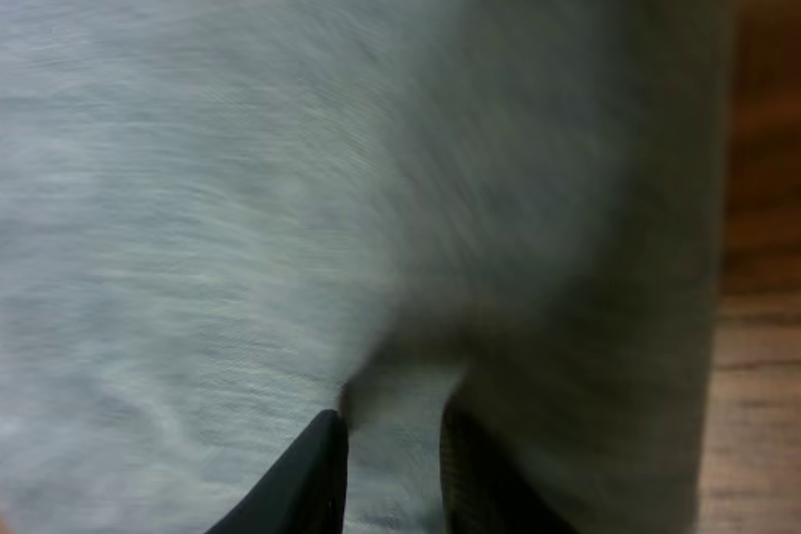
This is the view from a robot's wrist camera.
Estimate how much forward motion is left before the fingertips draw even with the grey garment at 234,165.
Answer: 0.035 meters
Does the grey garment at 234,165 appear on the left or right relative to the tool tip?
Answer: Left
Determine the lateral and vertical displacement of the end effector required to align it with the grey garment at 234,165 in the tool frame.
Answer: 0.035 meters to the left and 0.044 meters up
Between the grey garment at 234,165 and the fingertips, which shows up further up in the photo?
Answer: The grey garment at 234,165
